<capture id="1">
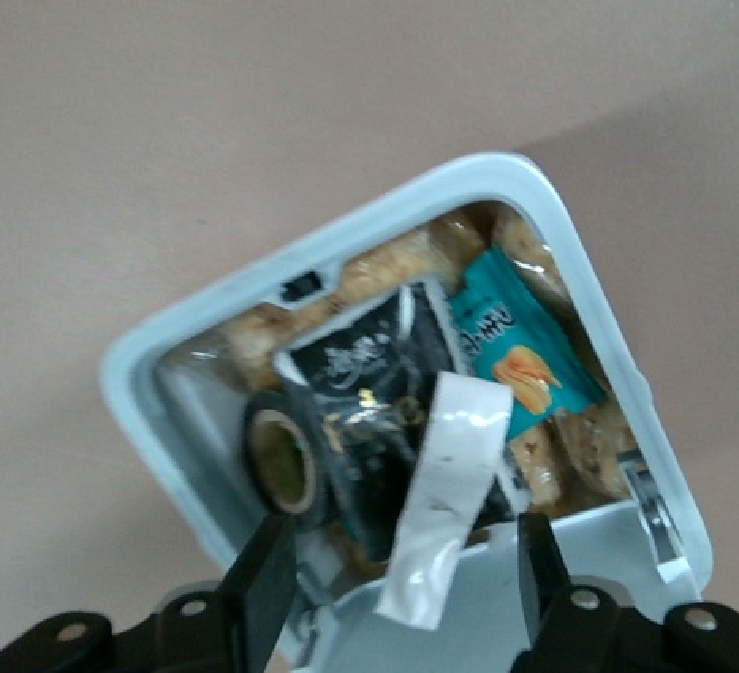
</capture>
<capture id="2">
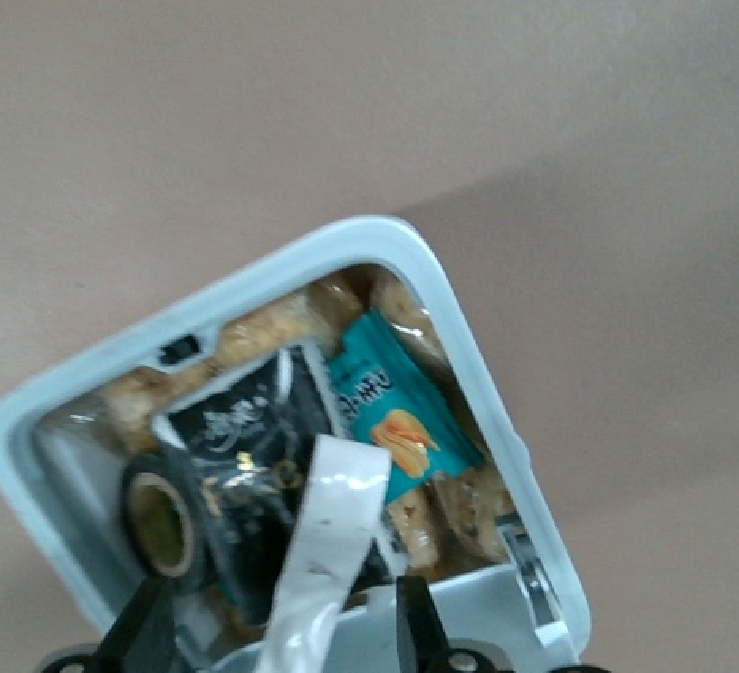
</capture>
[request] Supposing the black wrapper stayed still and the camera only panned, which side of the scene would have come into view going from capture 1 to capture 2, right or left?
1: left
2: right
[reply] 2
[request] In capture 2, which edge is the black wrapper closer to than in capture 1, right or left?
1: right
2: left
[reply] 2
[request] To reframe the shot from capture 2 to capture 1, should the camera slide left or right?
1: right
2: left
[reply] 2
